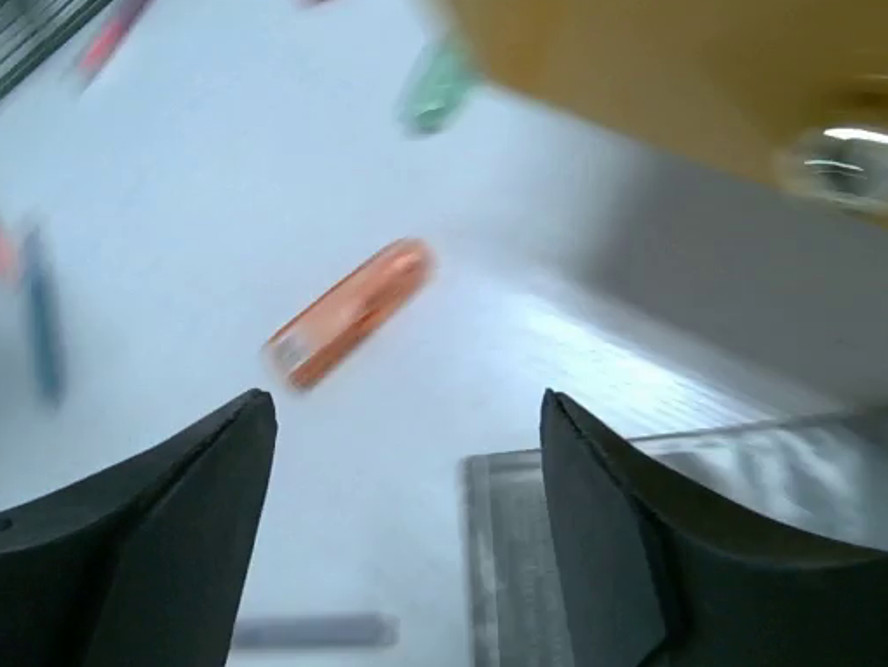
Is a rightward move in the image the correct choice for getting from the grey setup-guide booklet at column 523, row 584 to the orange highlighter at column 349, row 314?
No.
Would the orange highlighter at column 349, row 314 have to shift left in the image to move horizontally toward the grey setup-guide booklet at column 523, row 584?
No.
